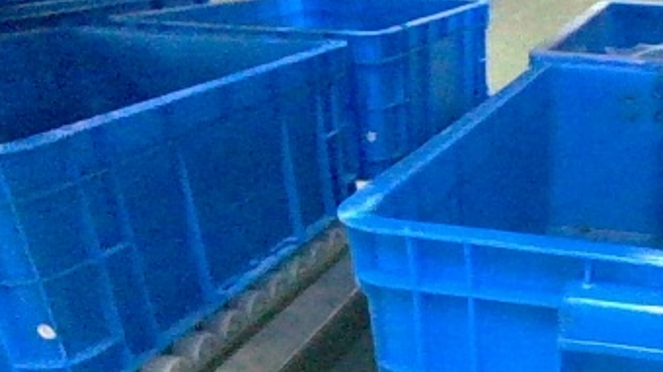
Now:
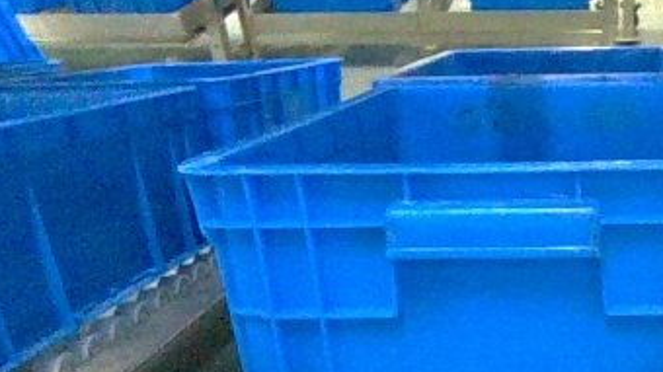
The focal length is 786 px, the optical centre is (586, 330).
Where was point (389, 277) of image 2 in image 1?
[553, 358]
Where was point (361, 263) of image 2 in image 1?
[525, 340]
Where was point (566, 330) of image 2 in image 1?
out of view
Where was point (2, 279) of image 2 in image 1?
[151, 261]
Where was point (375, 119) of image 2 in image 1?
[531, 107]
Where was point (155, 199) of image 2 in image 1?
[298, 161]
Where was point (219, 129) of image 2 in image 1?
[366, 87]
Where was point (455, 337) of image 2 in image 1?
out of view
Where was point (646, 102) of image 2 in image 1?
out of view
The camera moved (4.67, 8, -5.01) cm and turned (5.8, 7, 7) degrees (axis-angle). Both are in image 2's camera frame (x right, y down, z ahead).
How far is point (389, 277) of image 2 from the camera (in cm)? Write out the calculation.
Match in image 1: (553, 358)
Lens distortion: small
Corrected for the turn = (553, 358) rotated by (-5.8, -7, -7) degrees = (464, 449)
Disparity in y = 449 − 277 = 172 px
Pixels from centre = 449 − 330 = 119 px
Depth = (focal length × move down − pixels from centre × move ahead) ÷ disparity = (786 × 8 − 119 × (-5.01)) ÷ 172 = (6288 − (-596.19)) ÷ 172 = 6884.19 ÷ 172 = 40.0 cm
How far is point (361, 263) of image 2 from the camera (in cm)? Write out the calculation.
Match in image 1: (525, 340)
Lens distortion: small
Corrected for the turn = (525, 340) rotated by (-5.8, -7, -7) degrees = (433, 434)
Disparity in y = 434 − 263 = 171 px
Pixels from centre = 434 − 330 = 104 px
Depth = (focal length × move down − pixels from centre × move ahead) ÷ disparity = (786 × 8 − 104 × (-5.01)) ÷ 171 = (6288 − (-521.04)) ÷ 171 = 6809.04 ÷ 171 = 39.8 cm
